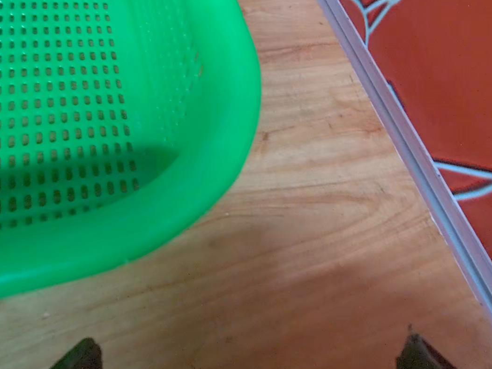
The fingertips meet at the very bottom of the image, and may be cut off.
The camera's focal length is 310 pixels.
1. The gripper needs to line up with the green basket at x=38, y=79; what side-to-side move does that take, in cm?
The lateral shift required before the jaws line up with the green basket is 13.4 centimeters left.
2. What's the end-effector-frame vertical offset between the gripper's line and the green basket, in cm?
Seen from the wrist camera, the green basket sits off the gripper axis vertically, at 5.0 centimeters up.
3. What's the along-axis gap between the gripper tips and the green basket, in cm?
The green basket lies ahead of the gripper tips, along the gripper axis, by 13.5 centimeters.
